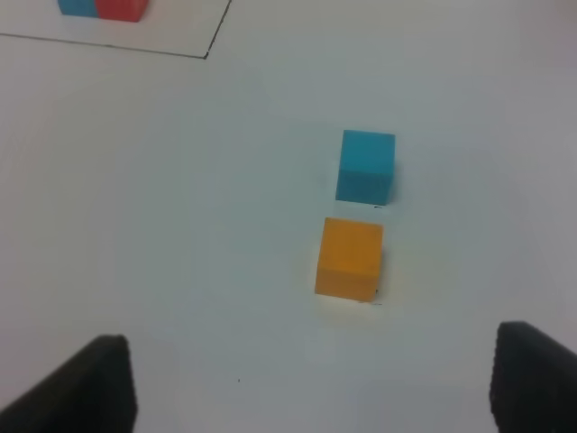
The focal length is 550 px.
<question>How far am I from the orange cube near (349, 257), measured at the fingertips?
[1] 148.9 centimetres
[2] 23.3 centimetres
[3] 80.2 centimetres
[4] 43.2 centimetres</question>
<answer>2</answer>
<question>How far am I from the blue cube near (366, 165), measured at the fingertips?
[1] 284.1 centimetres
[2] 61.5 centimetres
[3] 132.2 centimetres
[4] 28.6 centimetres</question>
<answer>4</answer>
